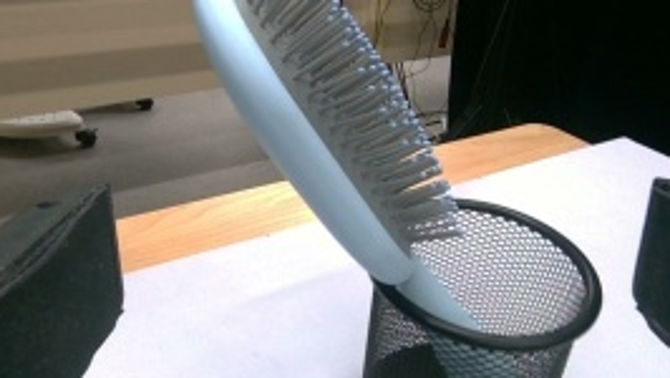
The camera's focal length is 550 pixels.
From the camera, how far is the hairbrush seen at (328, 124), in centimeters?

15.1 centimeters

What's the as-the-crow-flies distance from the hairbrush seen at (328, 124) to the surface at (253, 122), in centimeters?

2.1 centimeters

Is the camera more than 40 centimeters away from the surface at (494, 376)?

no

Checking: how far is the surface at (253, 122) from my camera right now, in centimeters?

14.5 centimeters

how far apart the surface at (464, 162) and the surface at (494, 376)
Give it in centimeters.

35.9 centimeters

